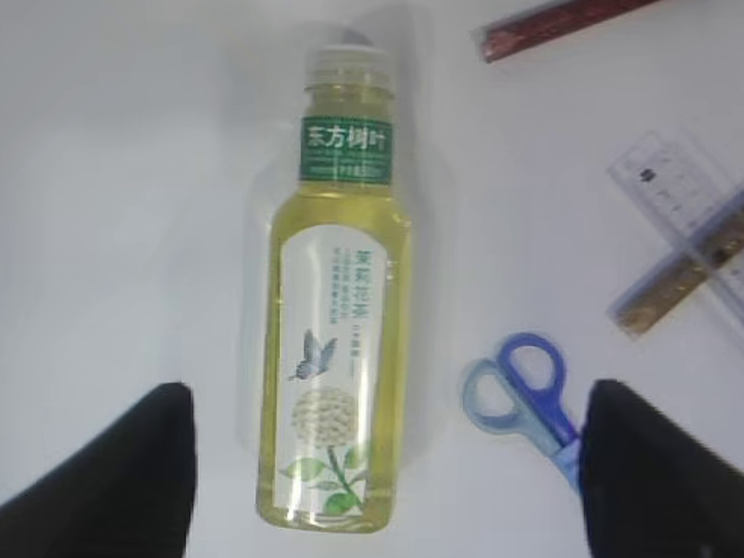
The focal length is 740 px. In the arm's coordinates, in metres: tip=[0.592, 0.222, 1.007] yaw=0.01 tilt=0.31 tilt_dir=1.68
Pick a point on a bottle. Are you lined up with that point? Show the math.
Bottle: at (334, 295)
Spot straight below the gripper: (397, 287)
Error right in the picture ≈ -0.026 m
Error up in the picture ≈ -0.002 m
Picture right, in the arm's axes = (cos(yaw), sin(yaw)) = (cos(0.01), sin(0.01)) = (1.000, 0.010)
Picture up, in the arm's axes = (-sin(yaw), cos(yaw)) = (-0.010, 1.000)
Move = error right × picture right + error up × picture up = -0.026 × (1.000, 0.010) + (-0.002) × (-0.010, 1.000) = (-0.026, -0.002) m
Target = tip + move = (0.592, 0.222) + (-0.026, -0.002) = (0.566, 0.220) m
Distance to move = √((-0.026)² + (-0.002)²) = 0.026 m
Lined up (within 0.02 m)? 0.026 ≥ 0.02, so no
